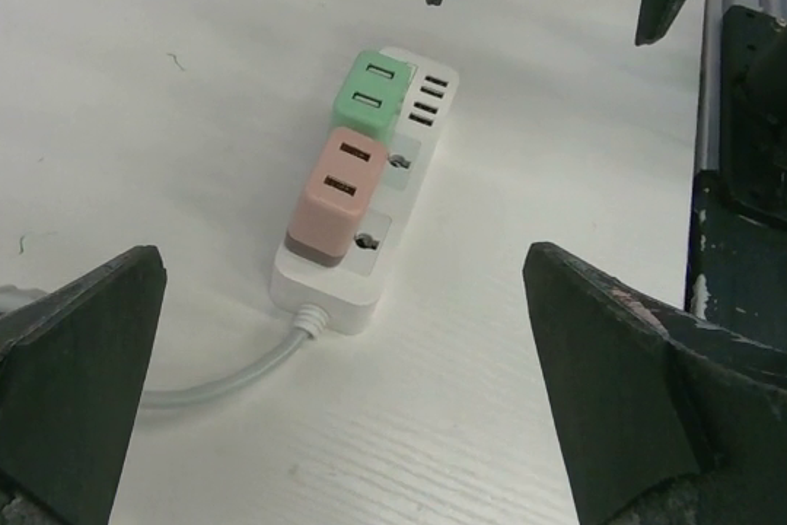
The plug at (335, 197) needs to end up where the white power strip at (344, 286) is; how far left/right, up/down and forward/back should it go by the camera's axes? I need it in metres.
=> right by 0.003; down by 0.038; forward by 0.029
Does the width of the plug at (335, 197) exceed 0.01 m? (yes/no)
=> Yes
